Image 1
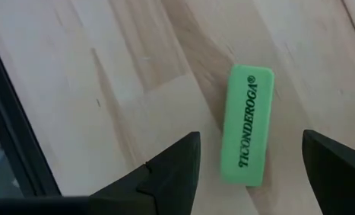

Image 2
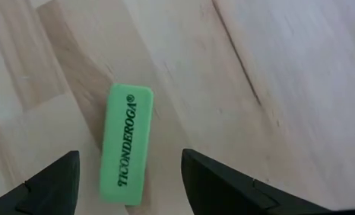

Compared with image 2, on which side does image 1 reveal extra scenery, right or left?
left
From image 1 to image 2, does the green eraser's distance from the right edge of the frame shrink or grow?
grow
